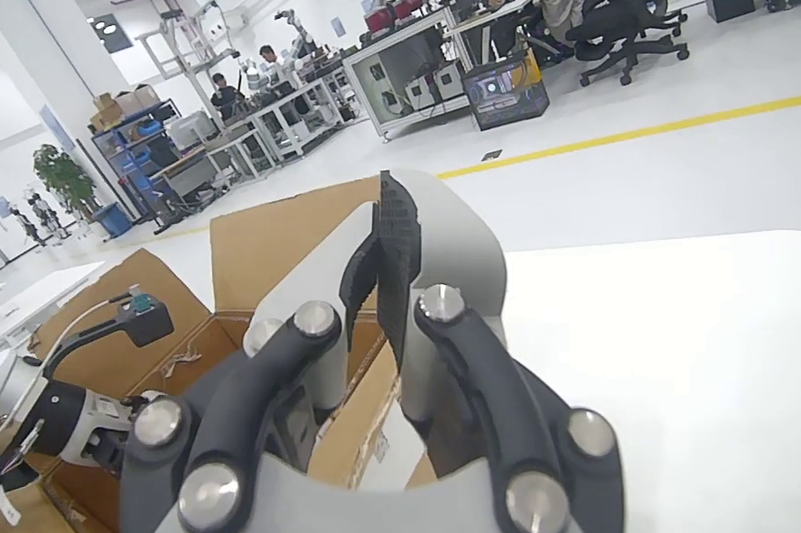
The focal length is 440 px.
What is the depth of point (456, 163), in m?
2.814
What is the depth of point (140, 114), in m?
4.420
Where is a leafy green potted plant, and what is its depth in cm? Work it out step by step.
Position in the image: (62, 172)
Edge pixels: (38, 148), (94, 212)
Size in pixels = √((94 − 38)² + (212 − 148)²) = 85 px
Actual size ≈ 88.7 cm
Distance = focal length × actual size / size in pixels = 440 × 88.7 / 85 = 459.2 cm
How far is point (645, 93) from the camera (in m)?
2.360
